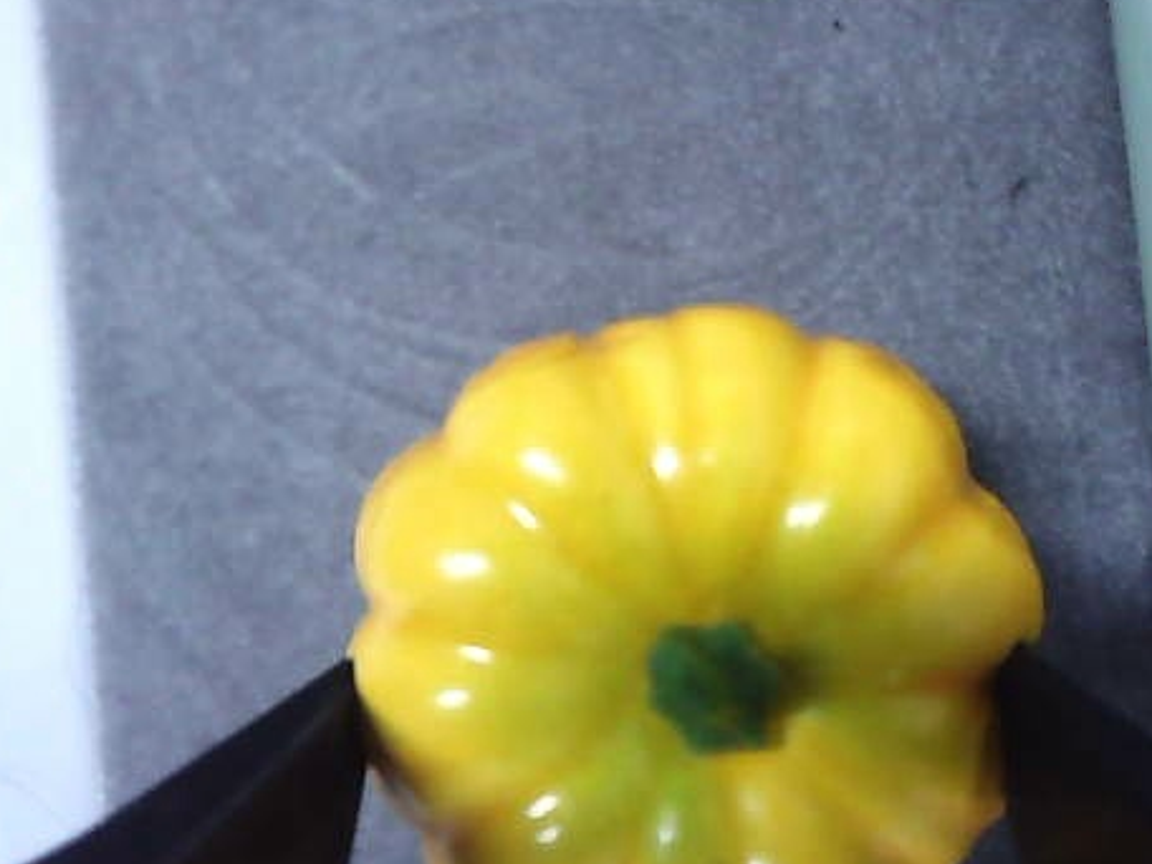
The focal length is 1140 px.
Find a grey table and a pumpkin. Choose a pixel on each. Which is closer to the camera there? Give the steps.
Grey table: at (607, 122), depth ≈ 16.3 cm
Pumpkin: at (693, 640), depth ≈ 10.9 cm
Depths: 10.9 < 16.3
Closer to the camera: pumpkin
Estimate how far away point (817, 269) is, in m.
0.162
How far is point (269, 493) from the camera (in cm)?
16.0
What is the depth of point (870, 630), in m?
0.113
